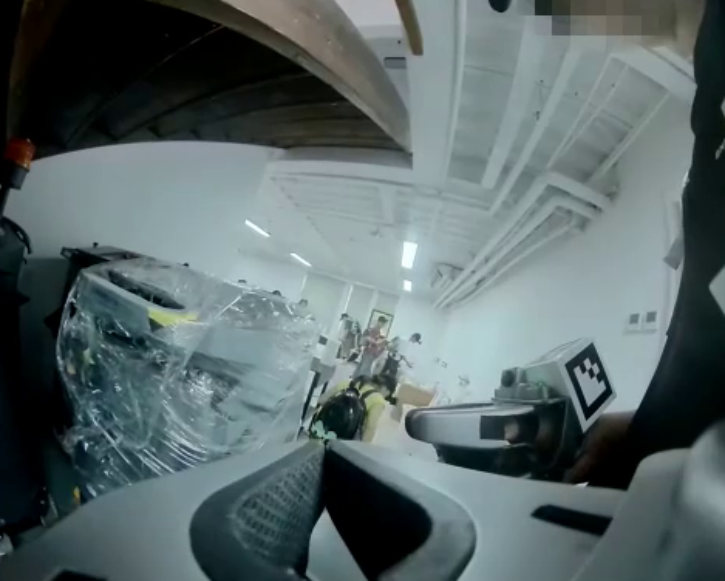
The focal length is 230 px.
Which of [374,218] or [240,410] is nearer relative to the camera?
[240,410]

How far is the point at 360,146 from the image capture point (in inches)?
75.55

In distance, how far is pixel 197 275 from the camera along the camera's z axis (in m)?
0.508

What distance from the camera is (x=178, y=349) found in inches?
10.51

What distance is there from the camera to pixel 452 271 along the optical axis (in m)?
3.956

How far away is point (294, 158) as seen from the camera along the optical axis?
6.938ft

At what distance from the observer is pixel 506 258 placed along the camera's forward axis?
262.0cm

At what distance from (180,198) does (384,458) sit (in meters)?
1.844

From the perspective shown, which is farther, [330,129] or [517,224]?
[517,224]

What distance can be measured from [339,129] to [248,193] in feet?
3.843

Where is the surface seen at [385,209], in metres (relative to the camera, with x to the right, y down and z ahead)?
(0.291, -0.984, 2.833)

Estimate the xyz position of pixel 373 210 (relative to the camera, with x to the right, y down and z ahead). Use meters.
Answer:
(0.154, -1.044, 3.058)

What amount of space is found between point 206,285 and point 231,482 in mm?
529

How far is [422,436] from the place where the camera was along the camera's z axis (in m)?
0.170

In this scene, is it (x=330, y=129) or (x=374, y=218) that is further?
(x=374, y=218)

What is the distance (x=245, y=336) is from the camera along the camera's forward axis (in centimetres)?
37.4

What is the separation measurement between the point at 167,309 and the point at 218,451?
0.302 meters
